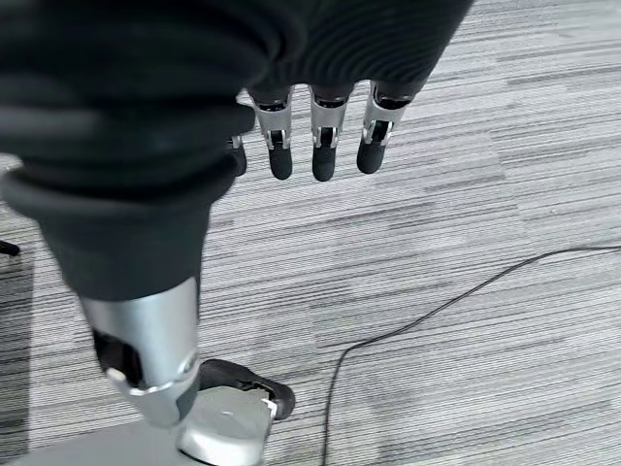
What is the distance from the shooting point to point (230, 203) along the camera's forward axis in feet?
2.084

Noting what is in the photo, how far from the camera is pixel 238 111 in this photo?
68mm

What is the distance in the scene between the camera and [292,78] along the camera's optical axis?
3.59 inches

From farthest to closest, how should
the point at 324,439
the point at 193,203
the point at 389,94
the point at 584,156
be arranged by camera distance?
1. the point at 584,156
2. the point at 324,439
3. the point at 389,94
4. the point at 193,203

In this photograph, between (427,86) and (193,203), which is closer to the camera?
(193,203)

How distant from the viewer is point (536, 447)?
1.706ft

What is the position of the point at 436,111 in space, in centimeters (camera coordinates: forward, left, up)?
(67.7, -31.0, 29.9)

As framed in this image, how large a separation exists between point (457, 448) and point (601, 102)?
796 mm

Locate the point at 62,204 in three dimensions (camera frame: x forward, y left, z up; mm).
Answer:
(46, 34, 6)

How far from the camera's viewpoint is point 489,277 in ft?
1.936

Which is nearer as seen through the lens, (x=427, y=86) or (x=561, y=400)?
(x=561, y=400)

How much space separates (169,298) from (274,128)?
0.420 feet

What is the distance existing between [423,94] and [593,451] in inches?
29.46

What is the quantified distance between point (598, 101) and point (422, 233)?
0.524 metres

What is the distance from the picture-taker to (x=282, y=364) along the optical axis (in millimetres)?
560

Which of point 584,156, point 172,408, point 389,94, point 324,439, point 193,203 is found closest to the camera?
point 193,203

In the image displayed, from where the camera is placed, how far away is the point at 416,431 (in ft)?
1.741

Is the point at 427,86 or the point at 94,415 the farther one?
the point at 427,86

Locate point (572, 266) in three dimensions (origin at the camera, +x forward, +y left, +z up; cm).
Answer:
(59.2, -53.6, -3.7)

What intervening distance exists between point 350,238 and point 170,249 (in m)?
0.567

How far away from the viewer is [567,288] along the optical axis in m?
0.582

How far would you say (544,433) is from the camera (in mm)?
525

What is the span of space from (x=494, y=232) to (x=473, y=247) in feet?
0.178
